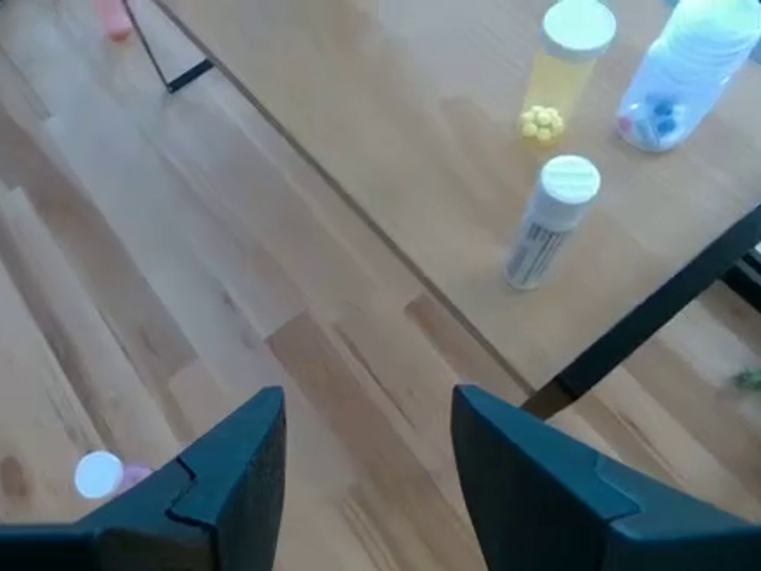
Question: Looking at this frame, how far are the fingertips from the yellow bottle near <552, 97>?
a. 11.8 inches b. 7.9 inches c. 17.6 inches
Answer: b. 7.9 inches

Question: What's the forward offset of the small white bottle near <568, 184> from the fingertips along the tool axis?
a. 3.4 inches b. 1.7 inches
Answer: a. 3.4 inches

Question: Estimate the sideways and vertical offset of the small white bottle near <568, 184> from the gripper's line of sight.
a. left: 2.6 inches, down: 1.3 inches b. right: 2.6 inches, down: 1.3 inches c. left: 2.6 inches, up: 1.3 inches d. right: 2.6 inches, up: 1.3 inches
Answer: d. right: 2.6 inches, up: 1.3 inches

